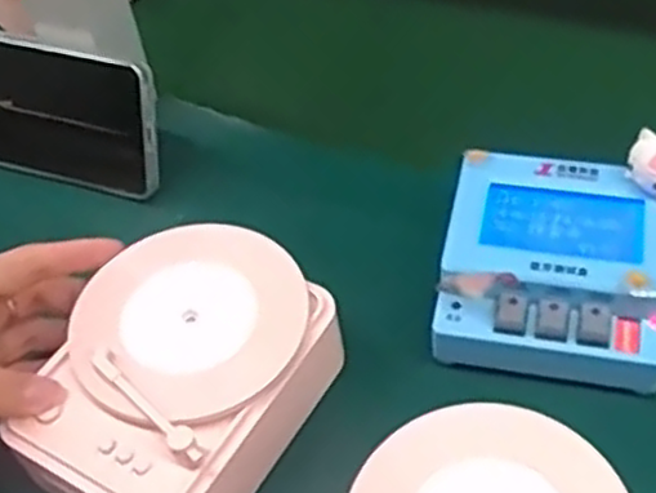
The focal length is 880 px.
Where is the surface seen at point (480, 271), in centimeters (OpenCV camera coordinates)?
(6.6, 1.1, 38.2)

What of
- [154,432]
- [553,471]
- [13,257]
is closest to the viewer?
[553,471]

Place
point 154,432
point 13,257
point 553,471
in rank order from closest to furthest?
point 553,471 < point 154,432 < point 13,257

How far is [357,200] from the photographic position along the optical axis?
0.538 meters

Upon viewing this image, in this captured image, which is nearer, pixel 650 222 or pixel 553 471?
pixel 553 471

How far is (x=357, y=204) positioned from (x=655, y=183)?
198 millimetres

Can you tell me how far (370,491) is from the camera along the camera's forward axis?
0.322m

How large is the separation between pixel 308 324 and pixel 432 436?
0.075 metres

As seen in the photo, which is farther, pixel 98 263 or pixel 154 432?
pixel 98 263

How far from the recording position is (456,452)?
1.070 ft

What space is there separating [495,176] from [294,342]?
130 millimetres

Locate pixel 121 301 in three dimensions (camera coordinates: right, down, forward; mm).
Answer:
(-91, 24, 393)

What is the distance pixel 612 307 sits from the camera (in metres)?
0.378

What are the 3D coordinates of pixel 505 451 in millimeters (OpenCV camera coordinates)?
(66, 75, 324)

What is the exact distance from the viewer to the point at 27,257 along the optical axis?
1.276 ft

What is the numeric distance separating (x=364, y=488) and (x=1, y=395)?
0.488 ft

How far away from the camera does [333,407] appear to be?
1.713 feet

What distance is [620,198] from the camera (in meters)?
0.403

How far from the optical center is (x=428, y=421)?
13.20 inches

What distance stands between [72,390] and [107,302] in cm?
4.2

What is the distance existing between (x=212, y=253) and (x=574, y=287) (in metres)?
0.161

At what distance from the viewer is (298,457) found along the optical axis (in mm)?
511
